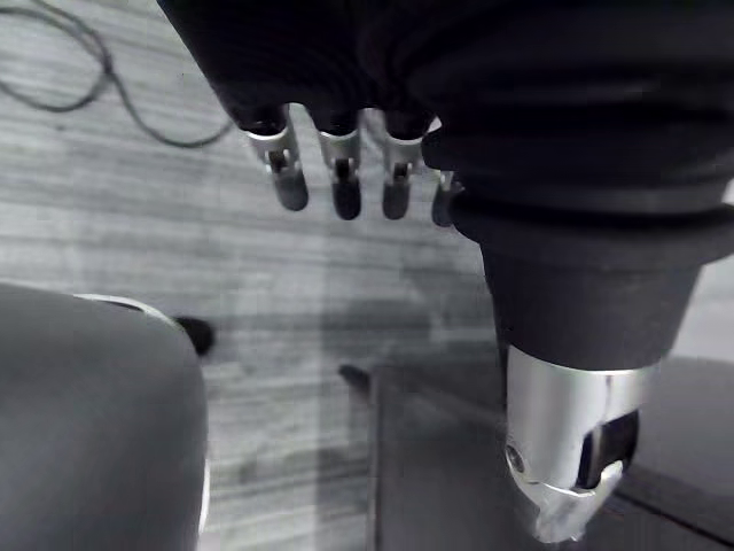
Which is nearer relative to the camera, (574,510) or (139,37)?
(574,510)

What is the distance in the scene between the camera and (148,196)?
0.506 m

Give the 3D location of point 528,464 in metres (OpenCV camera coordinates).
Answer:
(0.038, 0.044, 0.086)

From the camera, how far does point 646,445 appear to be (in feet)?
0.500

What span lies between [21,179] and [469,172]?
2.075 ft

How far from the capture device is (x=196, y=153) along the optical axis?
1.751 ft

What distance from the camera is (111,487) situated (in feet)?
0.419

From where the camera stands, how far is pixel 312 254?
0.604 meters

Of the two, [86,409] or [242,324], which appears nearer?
[86,409]

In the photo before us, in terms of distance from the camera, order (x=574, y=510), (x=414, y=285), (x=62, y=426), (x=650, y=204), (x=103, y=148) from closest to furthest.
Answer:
1. (x=650, y=204)
2. (x=574, y=510)
3. (x=62, y=426)
4. (x=103, y=148)
5. (x=414, y=285)

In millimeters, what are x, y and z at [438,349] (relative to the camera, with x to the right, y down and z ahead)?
(127, 130, 703)

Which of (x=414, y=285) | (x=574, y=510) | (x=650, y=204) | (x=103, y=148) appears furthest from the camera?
(x=414, y=285)

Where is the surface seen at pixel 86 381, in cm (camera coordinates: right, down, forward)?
(-11.3, 3.7, 13.4)

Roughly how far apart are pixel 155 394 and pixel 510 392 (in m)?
0.159

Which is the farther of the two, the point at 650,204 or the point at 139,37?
the point at 139,37

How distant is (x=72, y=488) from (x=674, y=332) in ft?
0.578

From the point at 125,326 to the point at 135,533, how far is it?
9.3 centimetres

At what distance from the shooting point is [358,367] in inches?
24.84

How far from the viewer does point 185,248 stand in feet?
1.711

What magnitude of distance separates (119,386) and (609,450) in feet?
0.575

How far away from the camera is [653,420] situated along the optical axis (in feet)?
0.594

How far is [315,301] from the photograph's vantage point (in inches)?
23.76

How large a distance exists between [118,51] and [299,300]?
45.1 centimetres
